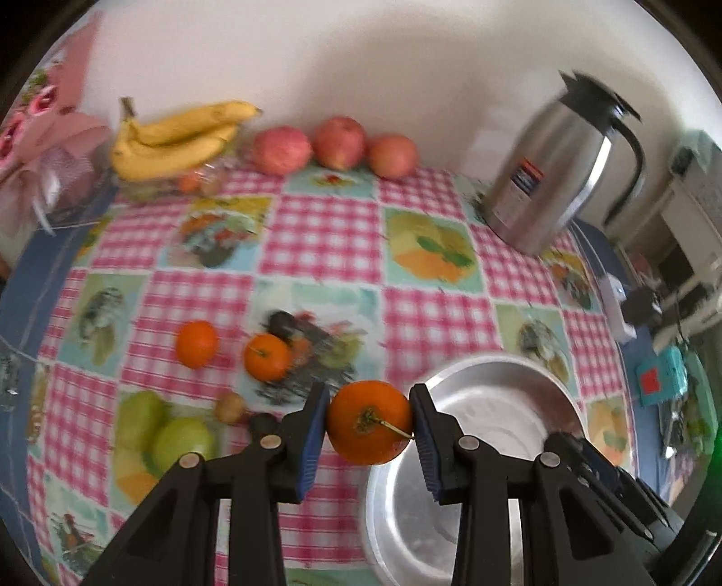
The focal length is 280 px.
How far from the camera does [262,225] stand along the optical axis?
279 mm

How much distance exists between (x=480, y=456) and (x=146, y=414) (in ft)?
0.701

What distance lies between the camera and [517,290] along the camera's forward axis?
0.303 metres

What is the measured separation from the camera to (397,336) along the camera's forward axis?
0.811ft

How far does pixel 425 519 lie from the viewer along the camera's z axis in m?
0.174

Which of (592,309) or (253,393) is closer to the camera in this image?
(253,393)

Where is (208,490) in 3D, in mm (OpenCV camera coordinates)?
(-46, 51, 59)

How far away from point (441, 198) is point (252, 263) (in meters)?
0.272

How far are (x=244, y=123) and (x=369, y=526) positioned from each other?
474 mm

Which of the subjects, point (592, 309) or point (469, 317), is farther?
point (592, 309)

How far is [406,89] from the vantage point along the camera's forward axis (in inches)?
11.34

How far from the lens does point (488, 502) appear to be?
2.05 inches

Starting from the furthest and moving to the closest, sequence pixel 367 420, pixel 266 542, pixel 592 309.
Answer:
pixel 592 309
pixel 367 420
pixel 266 542

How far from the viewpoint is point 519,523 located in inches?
6.87

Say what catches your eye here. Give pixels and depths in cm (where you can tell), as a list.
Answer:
- small brown fruit (229, 408): 17.5 cm
- pink bouquet (50, 153)
- steel bowl (497, 383): 22.9 cm

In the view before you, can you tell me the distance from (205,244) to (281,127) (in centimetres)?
18.8

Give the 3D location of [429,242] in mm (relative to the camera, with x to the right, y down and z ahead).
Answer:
(74, -86, 307)

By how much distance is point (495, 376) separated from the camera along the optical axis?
225mm
